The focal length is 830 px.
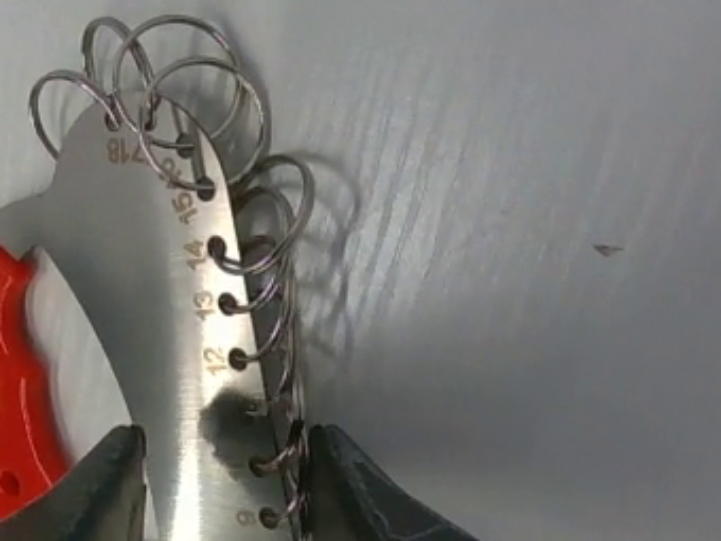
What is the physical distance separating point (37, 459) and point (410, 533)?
110mm

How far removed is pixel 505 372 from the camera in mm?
136

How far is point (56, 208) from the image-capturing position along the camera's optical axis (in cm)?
16.3

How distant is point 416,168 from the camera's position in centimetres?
13.6

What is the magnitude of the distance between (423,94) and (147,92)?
0.162ft

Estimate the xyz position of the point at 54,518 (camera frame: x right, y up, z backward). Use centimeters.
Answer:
(-3.6, -2.9, -9.2)

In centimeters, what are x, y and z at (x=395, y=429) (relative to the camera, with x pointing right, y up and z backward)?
(0.6, -2.8, -14.4)

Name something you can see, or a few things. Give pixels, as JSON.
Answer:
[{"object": "keyring", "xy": [196, 323]}]

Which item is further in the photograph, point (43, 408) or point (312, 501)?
point (43, 408)

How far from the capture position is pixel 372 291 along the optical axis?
0.142 m

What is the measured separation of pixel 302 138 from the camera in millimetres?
143

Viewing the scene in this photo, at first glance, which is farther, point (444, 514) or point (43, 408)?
point (43, 408)

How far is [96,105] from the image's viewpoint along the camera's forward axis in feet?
0.503

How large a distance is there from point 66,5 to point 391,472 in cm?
10.7

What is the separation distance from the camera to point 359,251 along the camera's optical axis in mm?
142

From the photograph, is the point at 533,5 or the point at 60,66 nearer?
the point at 533,5

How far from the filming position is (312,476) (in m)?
0.143
